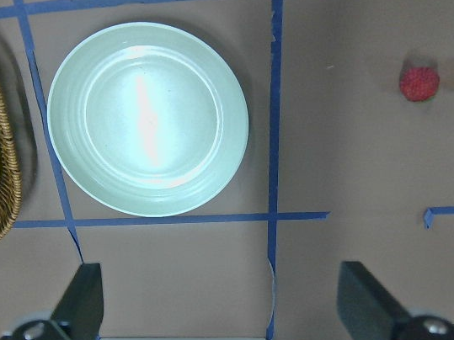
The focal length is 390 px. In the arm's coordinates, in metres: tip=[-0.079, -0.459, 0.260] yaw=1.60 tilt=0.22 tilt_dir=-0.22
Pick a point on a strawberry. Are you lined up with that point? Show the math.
Strawberry: at (419, 83)
Spot straight below the gripper: (220, 111)
Offset right in the image ≈ 0.175 m
Offset up in the image ≈ 0.029 m
Image right, in the arm's axes = (cos(yaw), sin(yaw)) = (cos(1.60), sin(1.60)) = (-0.029, 1.000)
Image up, in the arm's axes = (-sin(yaw), cos(yaw)) = (-1.000, -0.029)
Move = offset right * image right + offset up * image up = 0.175 * (-0.029, 1.000) + 0.029 * (-1.000, -0.029) = (-0.034, 0.174) m
Goal = tip + move = (-0.079, -0.459) + (-0.034, 0.174) = (-0.113, -0.285) m
Distance to move = sqrt((-0.034)^2 + 0.174^2) = 0.177 m
Lined up (within 0.02 m)? 0.177 >= 0.02, so no
